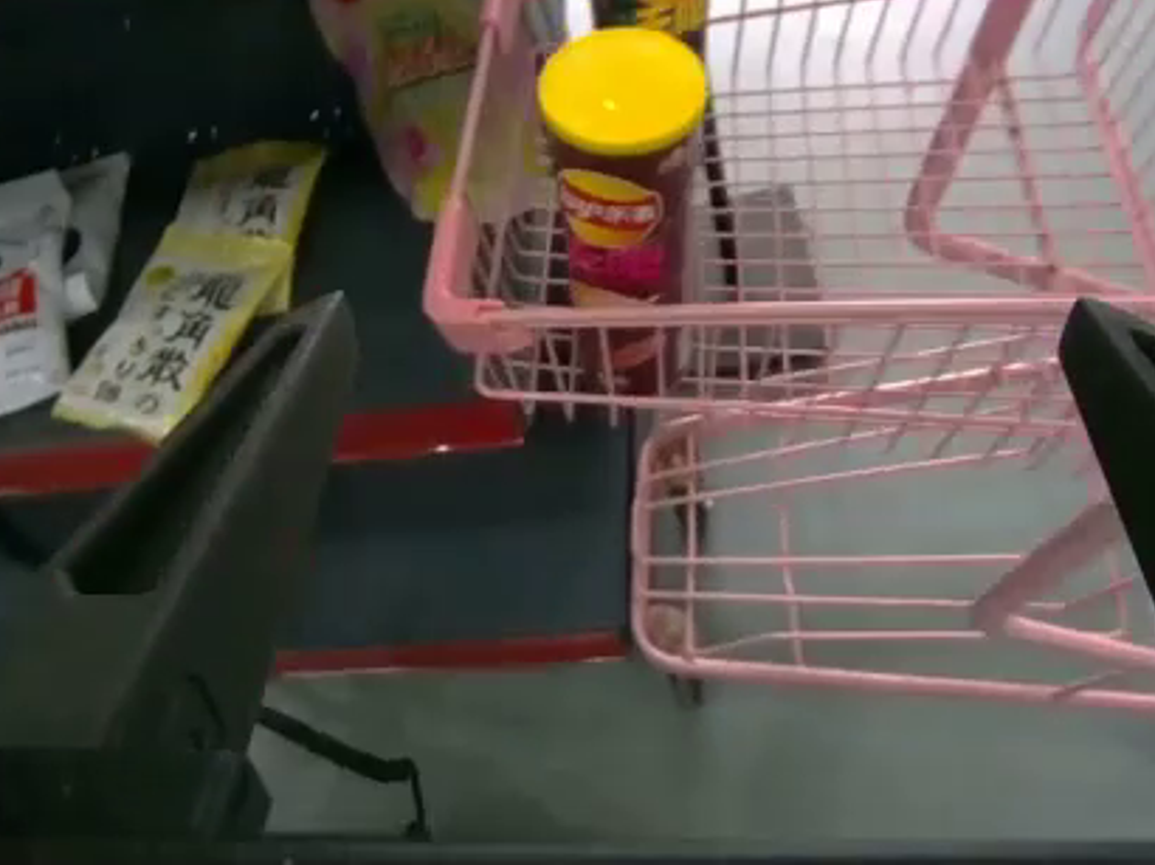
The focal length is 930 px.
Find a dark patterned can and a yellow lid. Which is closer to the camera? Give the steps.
Dark patterned can: pixel (652, 4), depth ≈ 51.1 cm
Yellow lid: pixel (621, 85), depth ≈ 36.7 cm
Compare the depths: 36.7 < 51.1
Closer to the camera: yellow lid
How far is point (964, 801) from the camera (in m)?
0.937
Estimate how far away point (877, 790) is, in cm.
95.0
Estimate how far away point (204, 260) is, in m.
0.762
